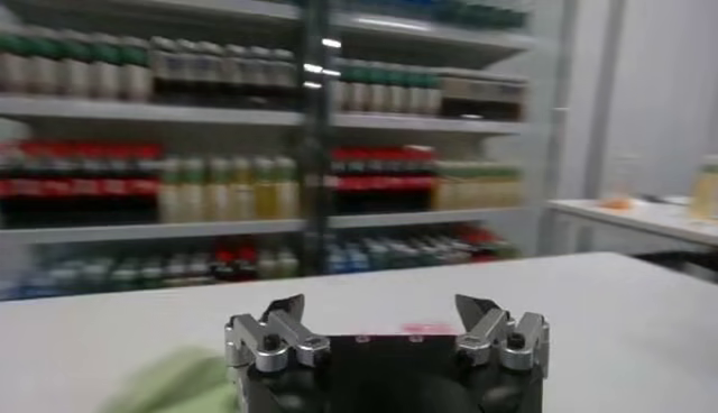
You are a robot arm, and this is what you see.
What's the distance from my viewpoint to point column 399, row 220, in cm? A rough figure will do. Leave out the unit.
139

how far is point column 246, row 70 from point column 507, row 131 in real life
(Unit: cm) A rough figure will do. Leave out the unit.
105

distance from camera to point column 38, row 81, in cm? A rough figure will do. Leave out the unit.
103

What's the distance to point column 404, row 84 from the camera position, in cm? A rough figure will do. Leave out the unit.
139

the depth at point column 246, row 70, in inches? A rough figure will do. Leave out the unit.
47

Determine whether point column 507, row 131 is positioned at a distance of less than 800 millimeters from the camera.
Nope

